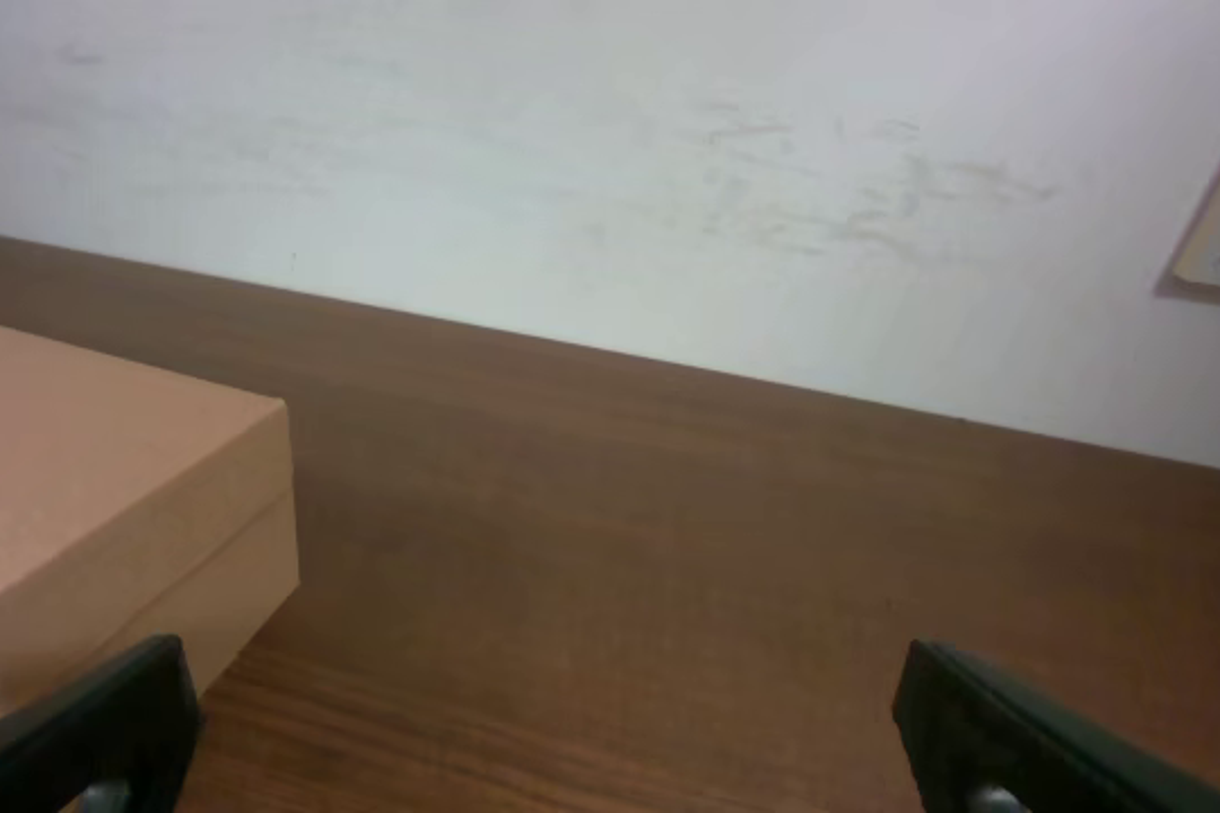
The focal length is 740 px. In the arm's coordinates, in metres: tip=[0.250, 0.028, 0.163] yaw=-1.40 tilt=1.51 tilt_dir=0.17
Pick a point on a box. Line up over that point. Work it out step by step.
Box: at (64, 477)
Spot straight below the gripper: below the image
Gap right in the image: about -0.149 m
Gap up in the image: about 0.125 m
Image right, in the arm's axes = (cos(yaw), sin(yaw)) = (cos(-1.40), sin(-1.40)) = (0.170, -0.985)
Image up, in the arm's axes = (-sin(yaw), cos(yaw)) = (0.985, 0.170)
Move = gap right * image right + gap up * image up = -0.149 * (0.170, -0.985) + 0.125 * (0.985, 0.170) = (0.098, 0.168) m
Target = tip + move = (0.250, 0.028) + (0.098, 0.168) = (0.348, 0.196) m
Length of the move = sqrt(0.098^2 + 0.168^2) = 0.194 m
Lined up before moving (within 0.02 m)? 0.194 >= 0.02, so no
